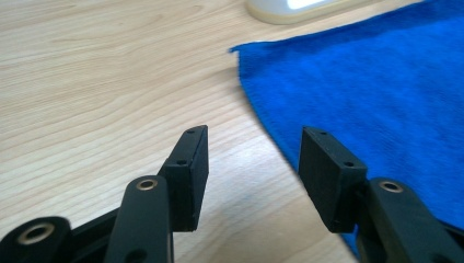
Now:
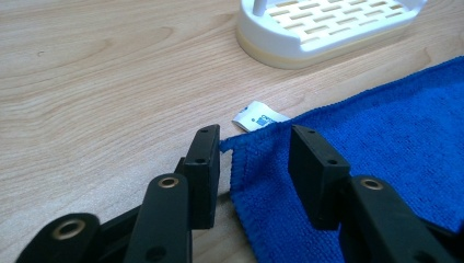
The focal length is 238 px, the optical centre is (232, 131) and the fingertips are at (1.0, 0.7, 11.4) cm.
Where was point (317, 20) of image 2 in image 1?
out of view
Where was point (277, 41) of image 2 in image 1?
[272, 2]
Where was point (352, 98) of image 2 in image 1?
[325, 32]
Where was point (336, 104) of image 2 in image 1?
[311, 35]
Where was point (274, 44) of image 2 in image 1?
[269, 3]
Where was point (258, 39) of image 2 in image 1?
[259, 3]
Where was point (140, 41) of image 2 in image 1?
[181, 14]
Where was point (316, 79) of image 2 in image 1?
[304, 29]
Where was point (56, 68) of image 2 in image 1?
[130, 31]
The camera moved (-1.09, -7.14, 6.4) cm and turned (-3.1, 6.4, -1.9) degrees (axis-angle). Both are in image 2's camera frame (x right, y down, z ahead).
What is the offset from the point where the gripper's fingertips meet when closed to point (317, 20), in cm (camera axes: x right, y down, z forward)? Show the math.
In image 1: out of view, so can't triangulate
Estimated depth ≈ 17.7 cm
Right of the camera ≈ 6.4 cm
Down from the camera ≈ -8.4 cm
Offset = (right, down, depth) − fingertips = (6.4, -8.4, 17.7) − (1.0, 0.7, 11.4) = (5.4, -9.1, 6.3) cm
If I closed now, would that point be between the fingertips? no
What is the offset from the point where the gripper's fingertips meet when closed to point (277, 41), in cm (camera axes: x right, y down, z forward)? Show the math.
In image 1: (272, 2)
Lens distortion: small
Without the rotation = (272, 2) rotated by (3.1, -6.4, 1.9) degrees = (250, -12)
Disparity in y = -12 − 41 = -53 px
Pixels from centre = -12 − 131 = -143 px
Depth = (focal length × move down − pixels from centre × move ahead) ÷ disparity = (238 × (-7.14) − (-143) × 6.4) ÷ (-53) = (-1699.32 − (-915.2)) ÷ (-53) = -784.12 ÷ (-53) = 14.8 cm
Right of the camera = (x − centre x) × depth ÷ focal length = (277 − 232) × 14.8 ÷ 238 = 2.8 cm
Down from the camera = (y − centre y) × depth ÷ focal length = (41 − 131) × 14.8 ÷ 238 = -5.6 cm
Offset = (right, down, depth) − fingertips = (2.8, -5.6, 14.8) − (1.0, 0.7, 11.4) = (1.8, -6.3, 3.4) cm
If I closed now, would that point be between the fingertips? no
